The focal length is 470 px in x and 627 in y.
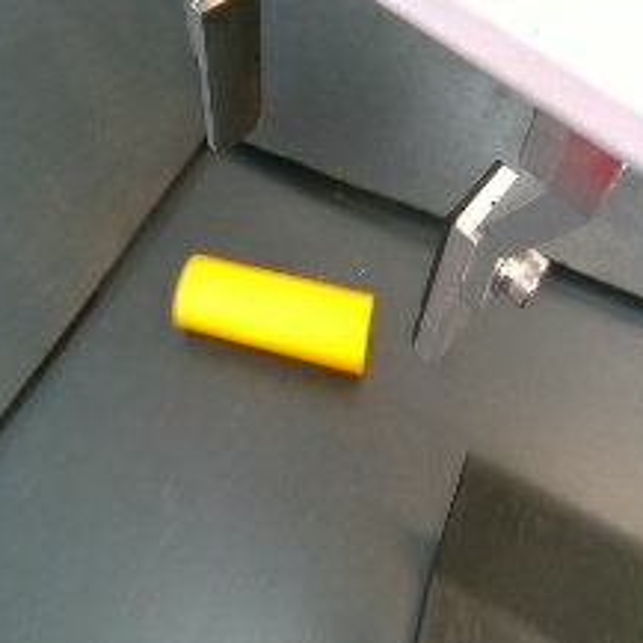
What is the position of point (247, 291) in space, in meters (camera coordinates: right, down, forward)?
(-0.038, -0.011, 0.235)

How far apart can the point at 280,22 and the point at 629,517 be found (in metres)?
0.28

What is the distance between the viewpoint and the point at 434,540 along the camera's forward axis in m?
0.20

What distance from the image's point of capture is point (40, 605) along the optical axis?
0.19 metres

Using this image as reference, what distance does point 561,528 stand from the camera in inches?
6.85

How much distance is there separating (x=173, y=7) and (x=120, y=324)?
0.17 metres

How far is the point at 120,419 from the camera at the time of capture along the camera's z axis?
0.743 ft

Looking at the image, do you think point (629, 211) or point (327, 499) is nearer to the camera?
point (327, 499)

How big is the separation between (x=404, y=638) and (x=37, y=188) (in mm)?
241

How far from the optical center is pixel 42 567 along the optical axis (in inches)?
7.64

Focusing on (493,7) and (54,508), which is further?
(54,508)

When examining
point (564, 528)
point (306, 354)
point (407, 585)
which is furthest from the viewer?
point (306, 354)

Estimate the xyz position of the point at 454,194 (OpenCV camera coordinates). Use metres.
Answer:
(0.078, -0.056, 0.275)

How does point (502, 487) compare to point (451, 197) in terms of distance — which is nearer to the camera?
point (502, 487)

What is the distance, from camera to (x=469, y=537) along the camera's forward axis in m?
0.18

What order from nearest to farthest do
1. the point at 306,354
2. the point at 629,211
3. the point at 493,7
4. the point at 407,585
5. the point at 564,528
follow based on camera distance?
the point at 493,7 → the point at 564,528 → the point at 407,585 → the point at 306,354 → the point at 629,211

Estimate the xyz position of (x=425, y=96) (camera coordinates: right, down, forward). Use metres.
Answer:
(0.061, -0.100, 0.276)

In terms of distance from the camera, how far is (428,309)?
0.436 feet

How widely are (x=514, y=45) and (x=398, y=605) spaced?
0.563ft

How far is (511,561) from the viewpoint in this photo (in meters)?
0.18

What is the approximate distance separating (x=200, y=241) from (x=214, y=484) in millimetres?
119

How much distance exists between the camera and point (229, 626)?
0.612ft
